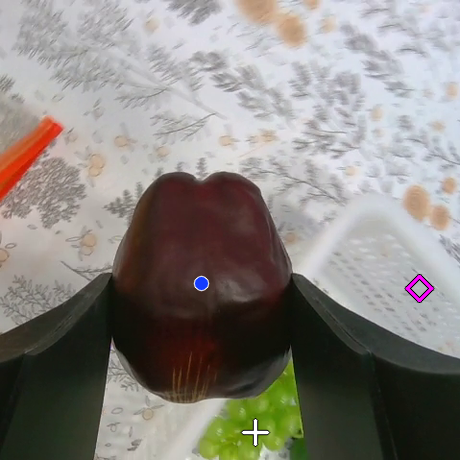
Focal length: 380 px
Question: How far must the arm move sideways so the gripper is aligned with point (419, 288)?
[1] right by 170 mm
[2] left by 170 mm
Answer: [1]

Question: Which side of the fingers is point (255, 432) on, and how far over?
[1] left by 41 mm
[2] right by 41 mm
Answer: [2]

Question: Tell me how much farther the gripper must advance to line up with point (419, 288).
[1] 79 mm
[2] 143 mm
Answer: [1]

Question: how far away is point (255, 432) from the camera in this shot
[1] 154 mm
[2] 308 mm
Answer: [2]

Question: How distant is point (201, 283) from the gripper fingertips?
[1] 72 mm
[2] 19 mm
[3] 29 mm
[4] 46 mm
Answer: [3]

